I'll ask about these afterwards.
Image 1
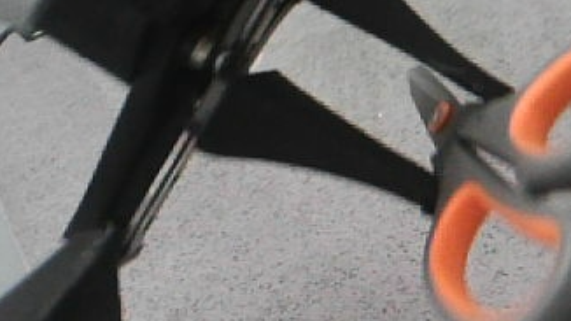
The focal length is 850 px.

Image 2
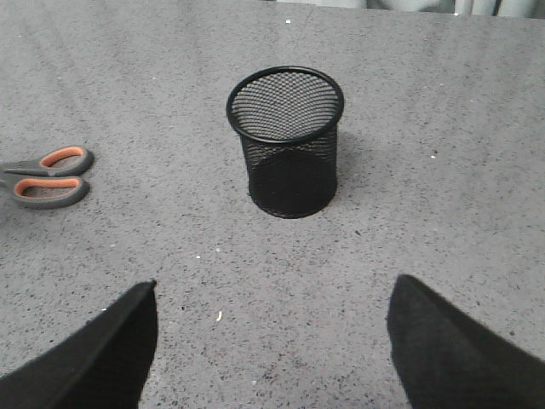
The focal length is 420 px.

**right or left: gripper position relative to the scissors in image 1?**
left

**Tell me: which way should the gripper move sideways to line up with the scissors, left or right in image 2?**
left

